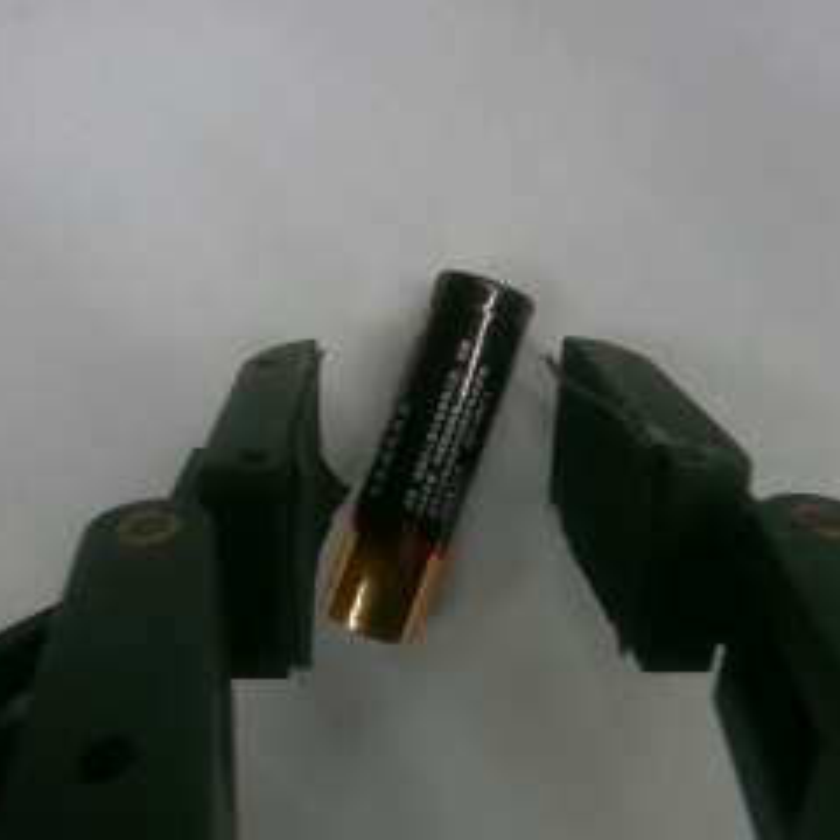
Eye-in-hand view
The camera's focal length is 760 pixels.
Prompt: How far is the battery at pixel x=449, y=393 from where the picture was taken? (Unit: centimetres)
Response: 9.9 cm

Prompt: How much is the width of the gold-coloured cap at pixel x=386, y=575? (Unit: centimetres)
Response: 1.4 cm

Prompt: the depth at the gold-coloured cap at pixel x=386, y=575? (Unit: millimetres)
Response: 102 mm

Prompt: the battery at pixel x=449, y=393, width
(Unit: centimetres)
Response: 1.3 cm

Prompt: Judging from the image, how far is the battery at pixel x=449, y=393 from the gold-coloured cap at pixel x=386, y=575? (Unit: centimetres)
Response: 2.6 cm

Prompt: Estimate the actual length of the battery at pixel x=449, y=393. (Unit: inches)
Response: 2.0 in

